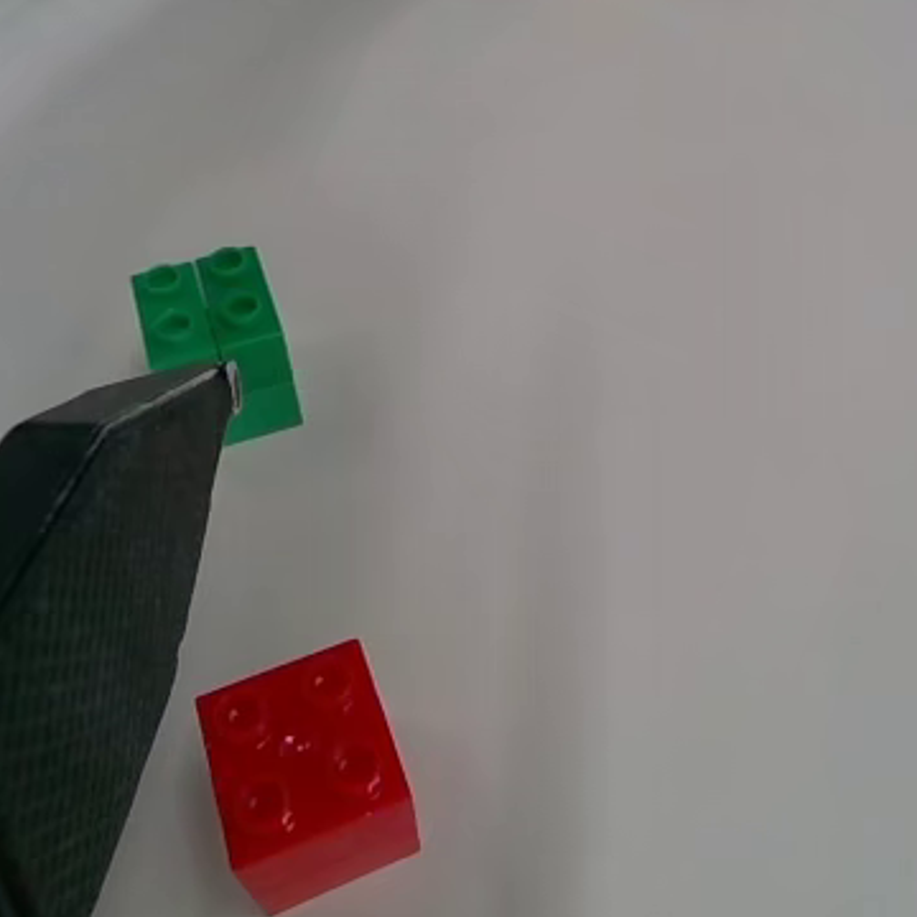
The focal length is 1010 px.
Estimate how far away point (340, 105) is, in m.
0.343
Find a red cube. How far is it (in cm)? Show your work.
Pixel: (314, 798)
Edges: (220, 808), (396, 749)
Size in pixels = √((396 − 220)² + (808 − 749)²) = 186 px
Real size ≈ 3.0 cm
Depth = focal length × real size / size in pixels = 1010 × 3.0 / 186 = 16.3 cm
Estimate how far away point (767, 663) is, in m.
0.221
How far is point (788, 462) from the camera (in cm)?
25.6
